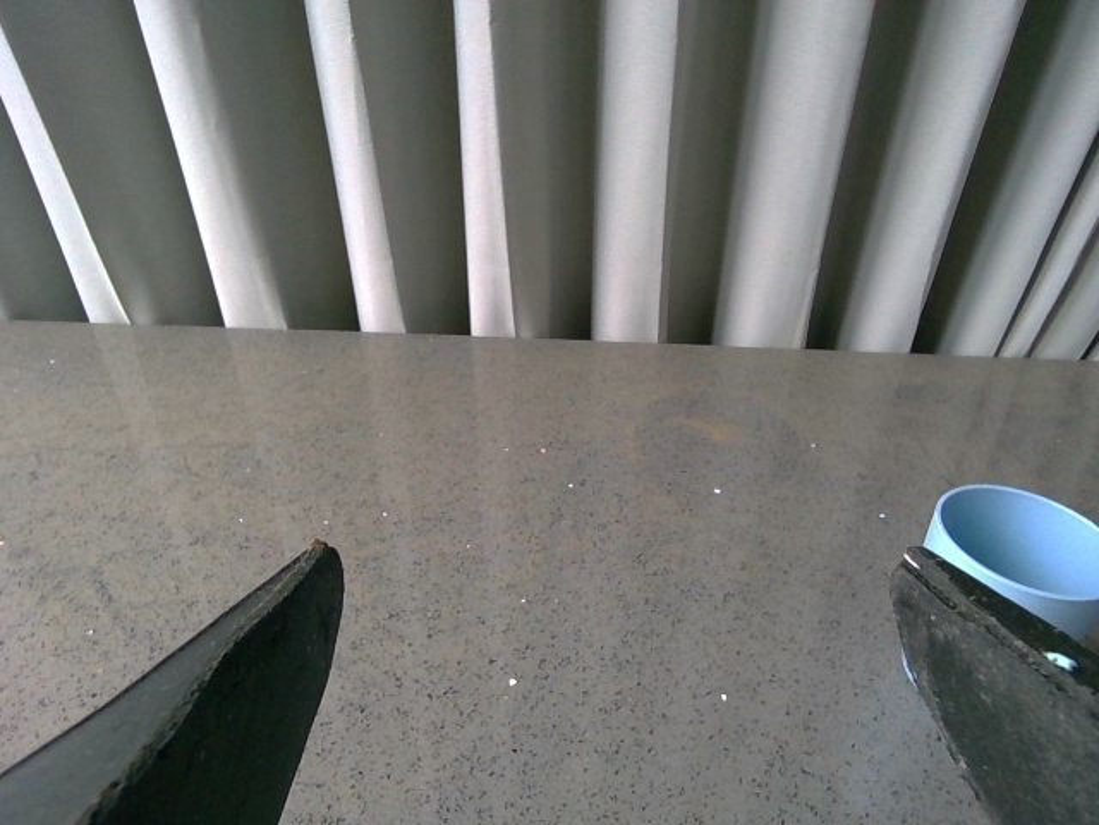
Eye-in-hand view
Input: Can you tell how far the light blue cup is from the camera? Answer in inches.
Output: Approx. 13 inches
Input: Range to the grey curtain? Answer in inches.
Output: Approx. 24 inches
